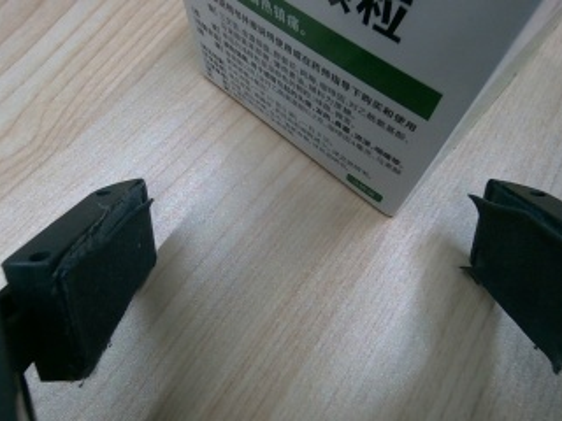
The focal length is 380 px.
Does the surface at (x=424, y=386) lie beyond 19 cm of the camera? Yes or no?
no
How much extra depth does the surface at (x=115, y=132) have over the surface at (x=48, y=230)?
4.9 cm
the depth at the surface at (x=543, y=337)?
7.1 cm
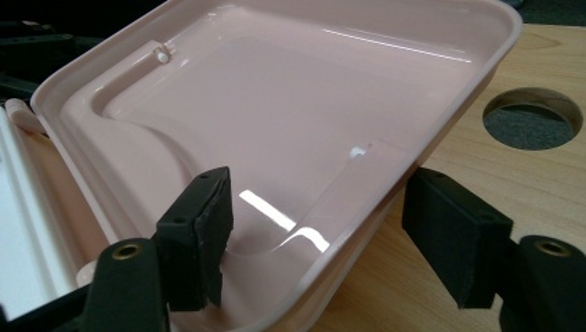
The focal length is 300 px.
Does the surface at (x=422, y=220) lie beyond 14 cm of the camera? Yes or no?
no
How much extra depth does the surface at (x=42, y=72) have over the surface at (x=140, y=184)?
7.8 cm
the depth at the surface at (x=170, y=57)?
21.8 cm
